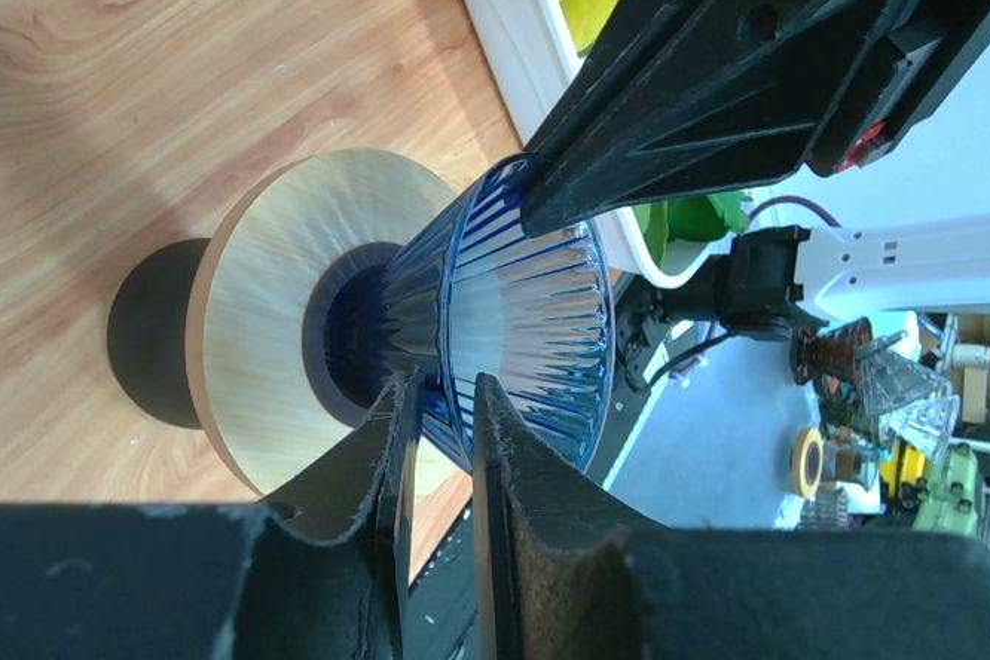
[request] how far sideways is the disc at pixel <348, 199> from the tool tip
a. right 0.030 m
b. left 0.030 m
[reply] b
